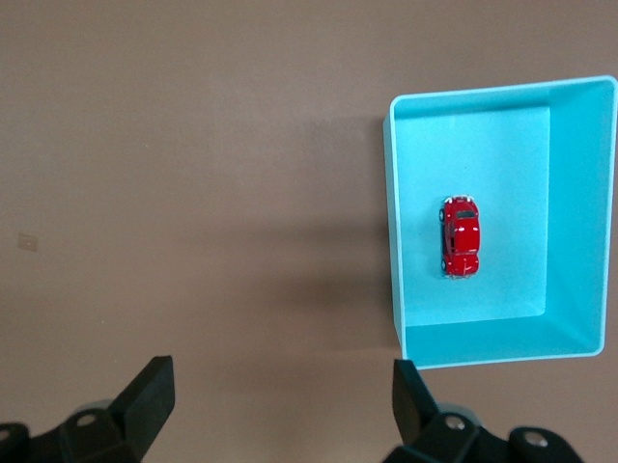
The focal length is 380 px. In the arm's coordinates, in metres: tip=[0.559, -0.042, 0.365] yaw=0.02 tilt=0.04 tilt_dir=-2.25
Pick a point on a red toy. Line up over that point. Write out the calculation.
Red toy: at (460, 211)
Going straight down, the gripper lands at: (307, 237)
Gap right in the picture ≈ 0.200 m
Gap up in the picture ≈ 0.038 m
Picture right, in the arm's axes = (cos(yaw), sin(yaw)) = (cos(0.02), sin(0.02)) = (1.000, 0.020)
Picture up, in the arm's axes = (-sin(yaw), cos(yaw)) = (-0.020, 1.000)
Move = gap right × picture right + gap up × picture up = 0.200 × (1.000, 0.020) + 0.038 × (-0.020, 1.000) = (0.199, 0.042) m
Goal = tip + move = (0.559, -0.042) + (0.199, 0.042) = (0.758, 0.000) m
Length of the move = √(0.199² + 0.042²) = 0.203 m
Lined up already (within 0.02 m)? 0.203 ≥ 0.02, so no
